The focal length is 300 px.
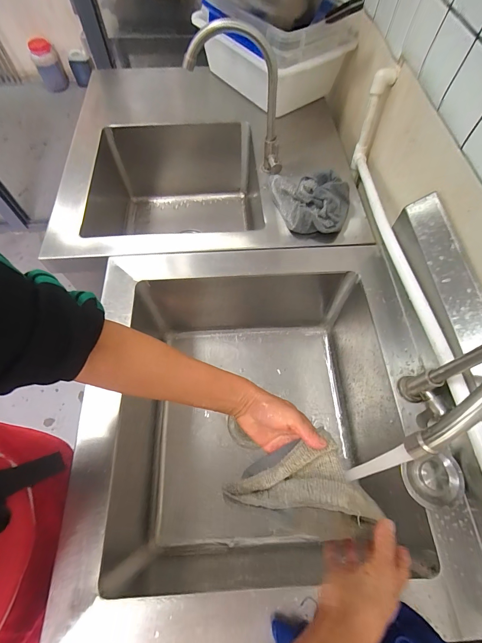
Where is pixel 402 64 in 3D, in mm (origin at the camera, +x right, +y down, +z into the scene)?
(307, -488, 579)

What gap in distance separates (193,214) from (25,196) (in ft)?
4.29

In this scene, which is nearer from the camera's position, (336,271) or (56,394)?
(336,271)

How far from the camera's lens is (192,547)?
22.77 inches

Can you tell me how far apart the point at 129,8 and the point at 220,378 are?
1.32 m

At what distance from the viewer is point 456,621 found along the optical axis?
1.205ft

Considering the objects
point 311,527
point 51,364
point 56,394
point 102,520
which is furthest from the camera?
point 56,394

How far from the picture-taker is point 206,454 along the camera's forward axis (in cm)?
68.5

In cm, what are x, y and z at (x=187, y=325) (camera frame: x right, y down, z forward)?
(-13.5, 0.9, 76.6)

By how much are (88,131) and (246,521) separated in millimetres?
1334

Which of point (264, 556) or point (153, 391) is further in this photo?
point (264, 556)

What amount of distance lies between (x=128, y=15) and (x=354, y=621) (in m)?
1.58

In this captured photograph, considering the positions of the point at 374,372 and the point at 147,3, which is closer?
the point at 374,372

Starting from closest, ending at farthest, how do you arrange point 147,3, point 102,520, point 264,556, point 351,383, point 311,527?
point 311,527, point 102,520, point 264,556, point 351,383, point 147,3

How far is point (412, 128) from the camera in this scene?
0.60 metres

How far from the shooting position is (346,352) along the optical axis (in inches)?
27.36

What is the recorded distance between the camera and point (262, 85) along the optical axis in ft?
2.50

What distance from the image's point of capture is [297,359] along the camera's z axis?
75.7cm

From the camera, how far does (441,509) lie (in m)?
0.41

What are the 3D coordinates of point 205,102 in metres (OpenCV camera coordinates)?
(-0.116, -0.718, 0.997)

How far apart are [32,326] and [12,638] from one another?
43.1 centimetres

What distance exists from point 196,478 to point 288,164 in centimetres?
88.1

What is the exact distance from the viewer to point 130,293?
1.866 ft
